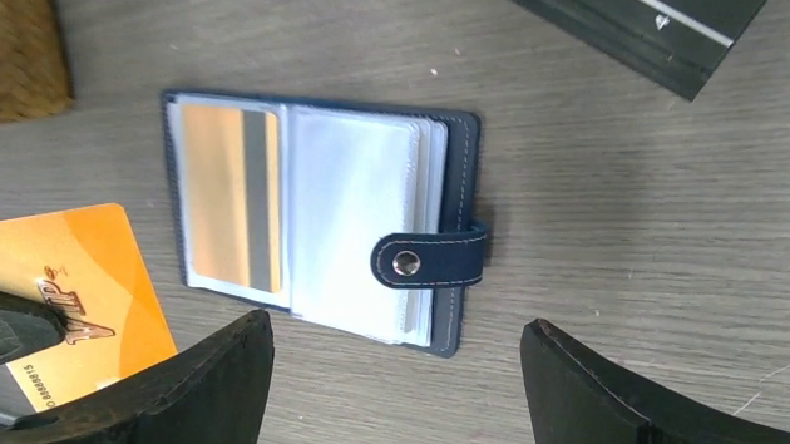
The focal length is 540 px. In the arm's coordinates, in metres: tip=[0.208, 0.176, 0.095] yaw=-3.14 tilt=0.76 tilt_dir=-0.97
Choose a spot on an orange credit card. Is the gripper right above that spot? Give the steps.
Orange credit card: at (62, 295)
Where the gripper would land: (482, 271)
Gap right in the image: about -0.111 m
Gap up in the image: about 0.000 m
Image right, in the arm's axes = (cos(yaw), sin(yaw)) = (cos(-3.14), sin(-3.14)) = (-1.000, -0.002)
Image up, in the arm's axes = (-sin(yaw), cos(yaw)) = (0.002, -1.000)
Move = gap right * image right + gap up * image up = -0.111 * (-1.000, -0.002) + 0.000 * (0.002, -1.000) = (0.111, 0.000) m
Goal = tip + move = (0.208, 0.176) + (0.111, 0.000) = (0.319, 0.176) m
Length of the move = sqrt(0.111^2 + 0.000^2) = 0.111 m
Lined up (within 0.02 m)? 0.111 >= 0.02, so no
